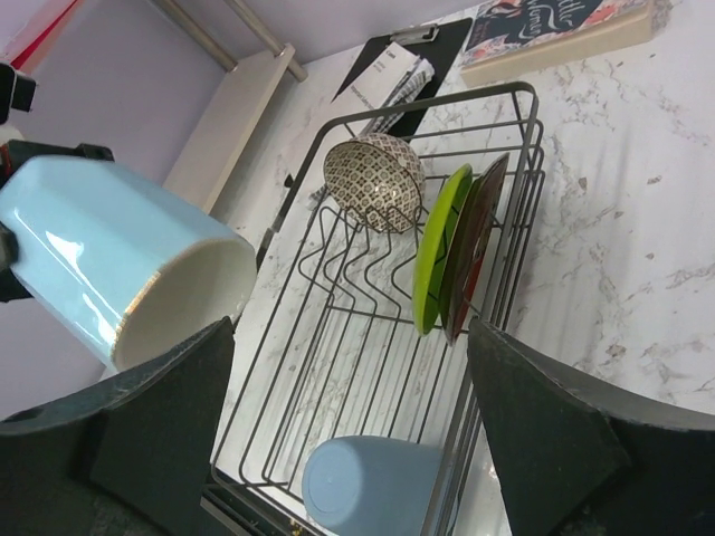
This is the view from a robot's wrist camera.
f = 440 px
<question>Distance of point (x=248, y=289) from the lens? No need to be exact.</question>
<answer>About 0.23 m</answer>
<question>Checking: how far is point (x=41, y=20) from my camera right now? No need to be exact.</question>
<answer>About 0.48 m</answer>
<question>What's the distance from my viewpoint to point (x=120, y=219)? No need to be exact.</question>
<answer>About 0.18 m</answer>
